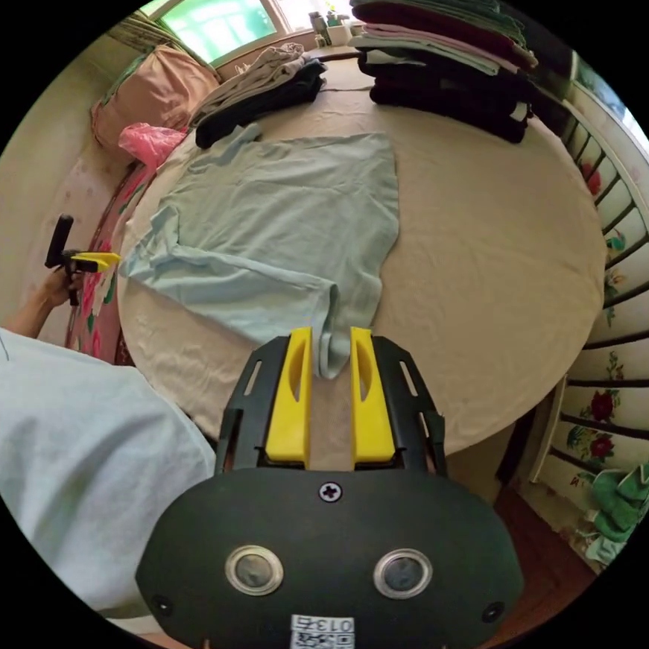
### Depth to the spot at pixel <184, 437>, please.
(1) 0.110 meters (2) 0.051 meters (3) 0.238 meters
3

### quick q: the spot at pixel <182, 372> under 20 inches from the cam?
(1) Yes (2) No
1

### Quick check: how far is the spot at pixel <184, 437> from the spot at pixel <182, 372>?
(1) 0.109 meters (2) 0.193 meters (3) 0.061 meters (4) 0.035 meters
1

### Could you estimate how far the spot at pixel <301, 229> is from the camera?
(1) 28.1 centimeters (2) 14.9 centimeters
1

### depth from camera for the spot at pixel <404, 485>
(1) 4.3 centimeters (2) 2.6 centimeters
1

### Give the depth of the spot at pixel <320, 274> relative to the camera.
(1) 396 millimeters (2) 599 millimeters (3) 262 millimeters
3

